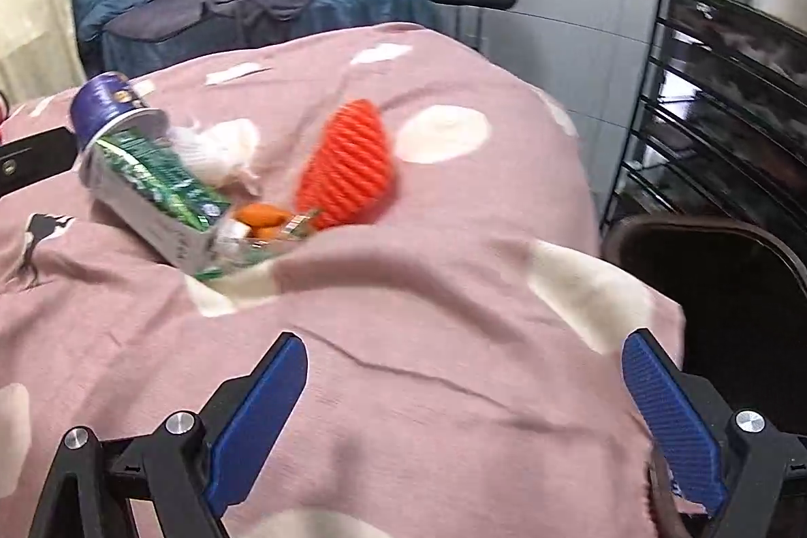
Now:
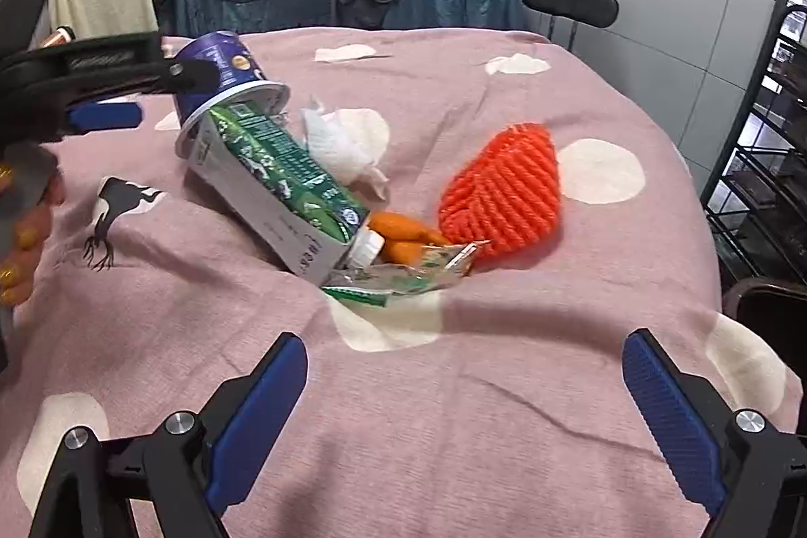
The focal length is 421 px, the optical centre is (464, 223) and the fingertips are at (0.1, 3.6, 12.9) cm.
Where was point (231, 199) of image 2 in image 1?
[122, 213]
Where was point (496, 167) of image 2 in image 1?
[324, 144]
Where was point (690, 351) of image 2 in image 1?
[493, 279]
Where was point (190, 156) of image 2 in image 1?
[90, 184]
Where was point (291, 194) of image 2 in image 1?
[161, 198]
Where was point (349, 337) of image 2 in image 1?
[203, 307]
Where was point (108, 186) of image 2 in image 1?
[33, 221]
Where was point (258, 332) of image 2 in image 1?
[135, 312]
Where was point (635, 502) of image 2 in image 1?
[426, 430]
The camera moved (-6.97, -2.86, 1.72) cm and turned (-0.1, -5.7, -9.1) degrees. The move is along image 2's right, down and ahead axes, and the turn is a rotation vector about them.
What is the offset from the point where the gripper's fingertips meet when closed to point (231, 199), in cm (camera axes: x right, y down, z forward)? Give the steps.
Same point in image 1: (122, 213)
Lens distortion: too large to triangulate
Depth ≈ 22.0 cm
Right of the camera ≈ -13.7 cm
Down from the camera ≈ -1.4 cm
From the fingertips = (right, down, depth) − fingertips = (-13.7, -1.4, 22.0) − (0.1, 3.6, 12.9) = (-13.8, -5.0, 9.1) cm
Would the fingertips close on that exact spot? no
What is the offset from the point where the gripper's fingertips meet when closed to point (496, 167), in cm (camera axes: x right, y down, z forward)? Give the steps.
Same point in image 1: (324, 144)
Lens distortion: small
With the camera's turn undone = (324, 144) rotated by (0.1, 5.7, 9.1) degrees = (383, 128)
Parallax in x = 383 − 496 = -113 px
Pixels from centre = 383 − 464 = -81 px
Depth = (focal length × move right − pixels from centre × move ahead) / parallax = (421 × (-6.97) − (-81) × 1.72) / (-113) = (-2934.37 − (-139.32)) / (-113) = -2795.05 / (-113) = 24.7 cm
Right of the camera = (x − centre x) × depth / focal length = (496 − 464) × 24.7 / 421 = 1.9 cm
Down from the camera = (y − centre y) × depth / focal length = (167 − 223) × 24.7 / 421 = -3.3 cm
From the fingertips = (right, down, depth) − fingertips = (1.9, -3.3, 24.7) − (0.1, 3.6, 12.9) = (1.8, -6.9, 11.8) cm
Would the fingertips close on that exact spot? no
